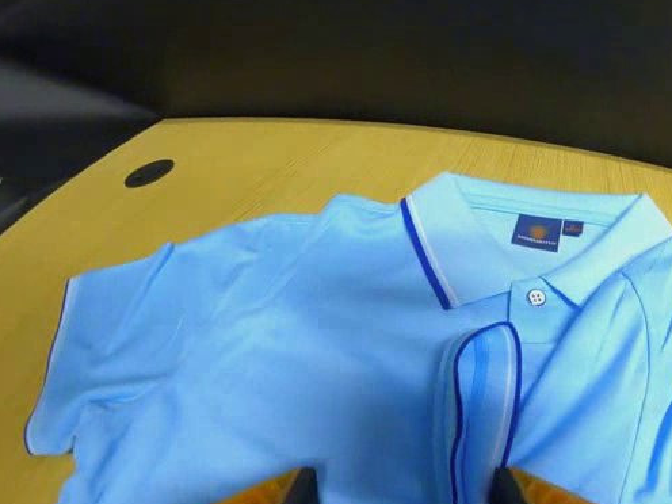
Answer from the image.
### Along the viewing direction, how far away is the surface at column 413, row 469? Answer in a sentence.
In this image, the depth of the surface at column 413, row 469 is roughly 14.0 centimeters.

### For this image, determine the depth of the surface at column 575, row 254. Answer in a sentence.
Along the camera's viewing axis, the surface at column 575, row 254 is 21.5 centimeters out.

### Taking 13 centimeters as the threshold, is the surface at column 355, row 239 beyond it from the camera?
Yes

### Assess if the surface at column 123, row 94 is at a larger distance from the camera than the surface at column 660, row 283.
Yes

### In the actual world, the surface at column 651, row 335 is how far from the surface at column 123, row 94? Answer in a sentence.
The distance of the surface at column 651, row 335 from the surface at column 123, row 94 is about 57.9 centimeters.

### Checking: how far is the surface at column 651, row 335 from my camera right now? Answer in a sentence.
The estimated depth of the surface at column 651, row 335 from the camera is 15.2 centimeters.

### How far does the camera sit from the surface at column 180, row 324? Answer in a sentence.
The picture puts the surface at column 180, row 324 at a depth of 22.2 centimeters.

